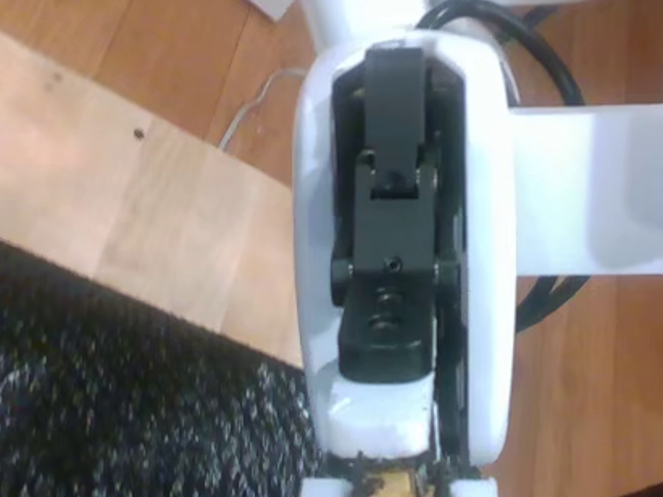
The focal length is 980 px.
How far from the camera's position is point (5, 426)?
1.562ft

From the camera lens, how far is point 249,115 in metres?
1.949

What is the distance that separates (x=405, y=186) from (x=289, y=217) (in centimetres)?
58.6

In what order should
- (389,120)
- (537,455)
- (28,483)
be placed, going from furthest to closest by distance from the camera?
1. (537,455)
2. (28,483)
3. (389,120)

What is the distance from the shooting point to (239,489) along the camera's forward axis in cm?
52.9

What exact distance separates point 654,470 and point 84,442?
1833 millimetres

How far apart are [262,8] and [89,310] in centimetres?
167.2

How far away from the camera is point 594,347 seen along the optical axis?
213.8 centimetres

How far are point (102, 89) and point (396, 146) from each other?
0.563 metres

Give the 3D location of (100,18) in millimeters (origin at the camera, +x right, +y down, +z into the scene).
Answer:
(-414, -414, 1844)

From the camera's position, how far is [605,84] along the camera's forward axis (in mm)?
2595

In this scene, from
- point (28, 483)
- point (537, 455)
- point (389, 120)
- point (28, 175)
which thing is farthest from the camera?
point (537, 455)

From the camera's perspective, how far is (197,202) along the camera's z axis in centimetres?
72.0

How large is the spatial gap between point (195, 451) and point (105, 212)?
0.705 ft

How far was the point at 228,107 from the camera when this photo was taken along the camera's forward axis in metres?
1.926

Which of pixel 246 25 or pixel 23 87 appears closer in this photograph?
pixel 23 87

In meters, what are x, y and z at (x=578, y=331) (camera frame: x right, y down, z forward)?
(0.543, 0.183, 2.130)

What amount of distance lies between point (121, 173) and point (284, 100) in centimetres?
134.6

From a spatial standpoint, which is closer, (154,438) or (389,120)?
(389,120)

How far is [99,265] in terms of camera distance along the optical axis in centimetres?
65.7

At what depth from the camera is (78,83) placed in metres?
0.703

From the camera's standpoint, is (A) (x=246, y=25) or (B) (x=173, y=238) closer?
(B) (x=173, y=238)

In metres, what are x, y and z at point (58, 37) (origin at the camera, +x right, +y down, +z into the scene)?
(-0.470, -0.364, 1.778)
